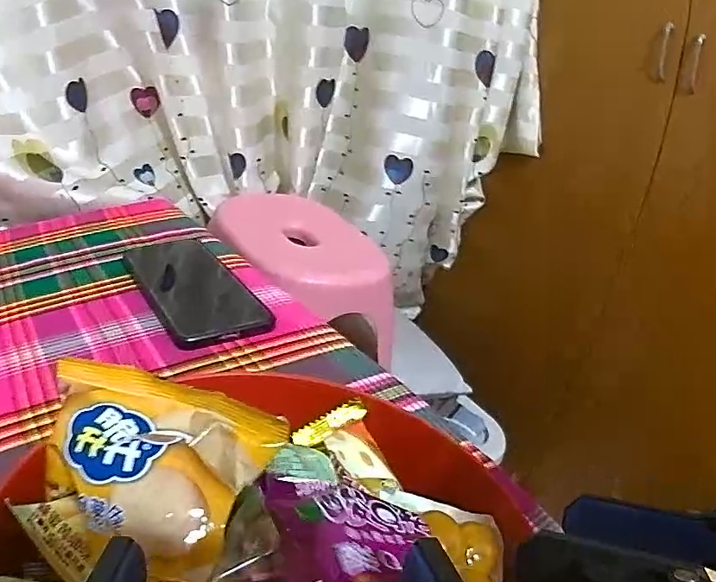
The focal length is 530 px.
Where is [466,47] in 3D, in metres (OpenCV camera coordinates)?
(0.185, -0.397, 0.785)

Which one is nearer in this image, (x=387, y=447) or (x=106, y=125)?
(x=387, y=447)

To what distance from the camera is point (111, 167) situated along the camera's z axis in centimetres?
63.2

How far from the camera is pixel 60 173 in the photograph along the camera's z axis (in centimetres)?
54.3

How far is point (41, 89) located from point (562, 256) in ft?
2.72

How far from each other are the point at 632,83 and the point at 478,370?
0.65 metres

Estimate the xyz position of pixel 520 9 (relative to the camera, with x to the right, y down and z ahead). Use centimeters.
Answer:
(29.0, -49.3, 79.5)

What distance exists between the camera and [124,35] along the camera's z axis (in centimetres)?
57.3

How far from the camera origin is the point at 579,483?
3.056 ft

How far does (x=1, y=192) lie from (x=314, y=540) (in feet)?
1.86

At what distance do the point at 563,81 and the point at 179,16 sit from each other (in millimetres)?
610

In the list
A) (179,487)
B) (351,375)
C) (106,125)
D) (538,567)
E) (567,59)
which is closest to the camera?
(538,567)

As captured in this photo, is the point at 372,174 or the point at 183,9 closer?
the point at 183,9

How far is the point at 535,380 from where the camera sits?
983 millimetres

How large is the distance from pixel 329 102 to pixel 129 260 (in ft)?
1.44

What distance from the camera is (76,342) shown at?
0.33m

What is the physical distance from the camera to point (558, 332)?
927 millimetres

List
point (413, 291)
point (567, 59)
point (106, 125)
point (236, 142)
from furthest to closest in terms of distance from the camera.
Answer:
point (413, 291)
point (567, 59)
point (236, 142)
point (106, 125)

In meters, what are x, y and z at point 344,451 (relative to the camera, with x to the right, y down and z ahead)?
(-0.005, 0.069, 0.224)

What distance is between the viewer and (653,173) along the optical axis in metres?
0.74

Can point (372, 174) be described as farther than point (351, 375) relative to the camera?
Yes

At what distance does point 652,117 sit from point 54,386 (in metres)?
0.86

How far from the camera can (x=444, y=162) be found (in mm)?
875
